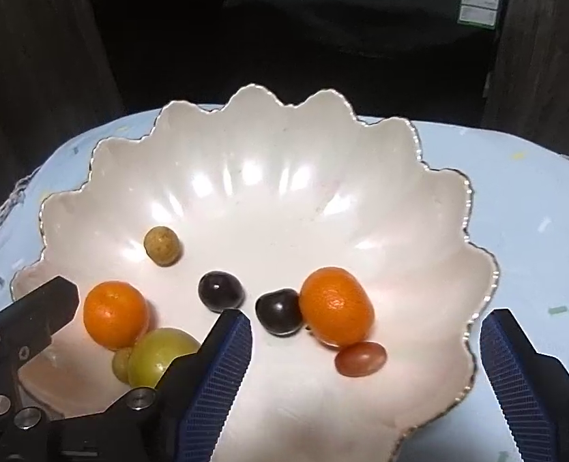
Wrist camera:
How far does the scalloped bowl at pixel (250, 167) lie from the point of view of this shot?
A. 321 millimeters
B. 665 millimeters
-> A. 321 millimeters
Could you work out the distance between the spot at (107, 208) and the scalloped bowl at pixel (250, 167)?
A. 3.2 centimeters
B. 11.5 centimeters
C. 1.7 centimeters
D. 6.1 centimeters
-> B. 11.5 centimeters
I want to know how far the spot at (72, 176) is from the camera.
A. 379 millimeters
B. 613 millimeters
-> A. 379 millimeters
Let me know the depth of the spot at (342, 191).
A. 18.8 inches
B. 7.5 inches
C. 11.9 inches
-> C. 11.9 inches
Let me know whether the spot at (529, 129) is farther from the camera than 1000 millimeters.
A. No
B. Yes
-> A. No
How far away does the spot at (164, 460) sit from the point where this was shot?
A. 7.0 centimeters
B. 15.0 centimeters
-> A. 7.0 centimeters
